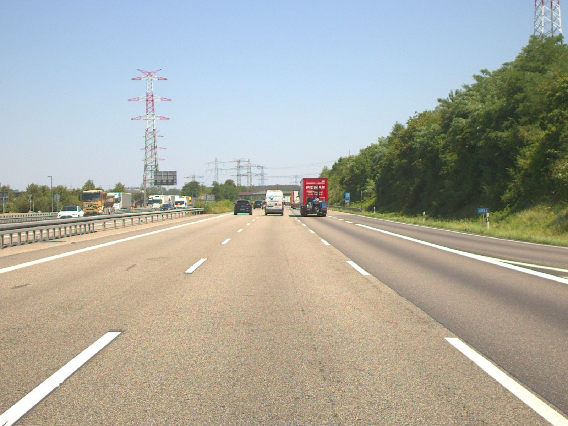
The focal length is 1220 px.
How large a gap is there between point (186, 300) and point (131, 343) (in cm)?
544

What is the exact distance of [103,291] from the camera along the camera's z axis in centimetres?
2038

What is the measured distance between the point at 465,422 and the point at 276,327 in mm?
6352

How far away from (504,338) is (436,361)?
2410 millimetres

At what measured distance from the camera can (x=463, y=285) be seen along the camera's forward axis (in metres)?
22.6

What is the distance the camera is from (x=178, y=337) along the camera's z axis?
1360 centimetres

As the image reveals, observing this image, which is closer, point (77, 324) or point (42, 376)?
point (42, 376)

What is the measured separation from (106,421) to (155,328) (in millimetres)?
6154

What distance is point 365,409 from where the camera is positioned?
29.7ft

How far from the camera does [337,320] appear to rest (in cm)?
1584

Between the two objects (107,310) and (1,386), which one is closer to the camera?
(1,386)

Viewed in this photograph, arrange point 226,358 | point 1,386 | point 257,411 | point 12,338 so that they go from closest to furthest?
point 257,411 → point 1,386 → point 226,358 → point 12,338

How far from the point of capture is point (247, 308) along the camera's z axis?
17365 mm

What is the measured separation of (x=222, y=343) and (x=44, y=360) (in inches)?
86.4

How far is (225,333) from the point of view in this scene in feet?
46.3

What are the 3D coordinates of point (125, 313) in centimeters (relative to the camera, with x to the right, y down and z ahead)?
(-212, 134, 1627)

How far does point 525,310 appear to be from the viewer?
58.2ft

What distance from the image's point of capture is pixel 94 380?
10.5 meters

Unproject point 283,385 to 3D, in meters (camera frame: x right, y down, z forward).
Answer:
(0.00, 1.44, 10.19)

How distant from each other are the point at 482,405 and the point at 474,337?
15.8 ft

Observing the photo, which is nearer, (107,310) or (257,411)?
(257,411)

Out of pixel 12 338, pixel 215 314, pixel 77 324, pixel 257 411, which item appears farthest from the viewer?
pixel 215 314

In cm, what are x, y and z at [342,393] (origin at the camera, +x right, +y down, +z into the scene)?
(47, 144, 980)
